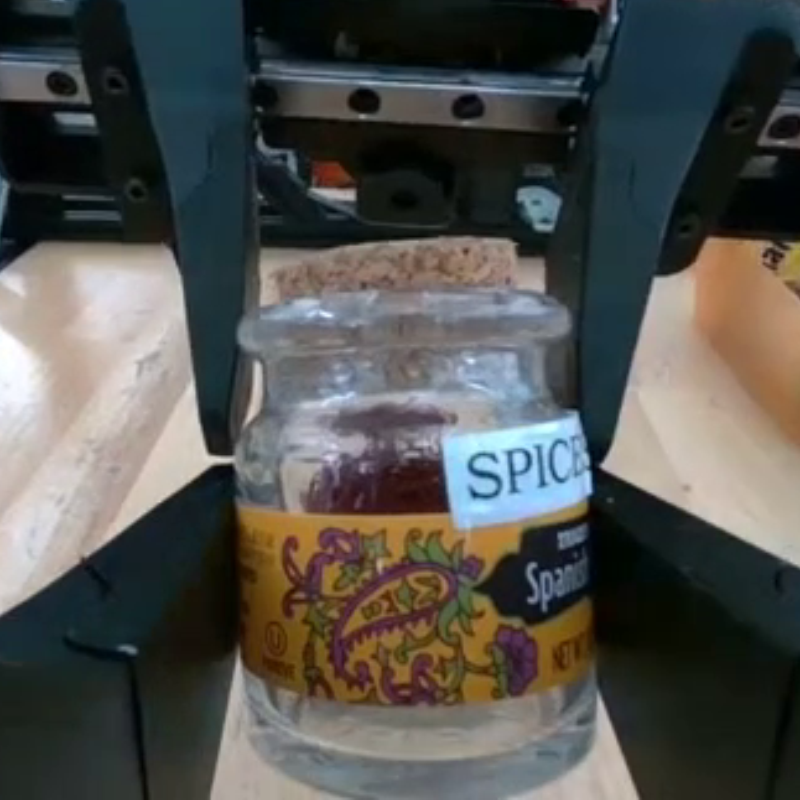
Q: What left-right and up-down translation of the end effector aligns it with the cork stopper seen at (x=444, y=263), leaving depth alone, in meters? Digits only. Positive means right and down.
A: +0.003, -0.034
Q: up or down in the picture so the gripper points at the jar seen at (x=409, y=449)
A: up
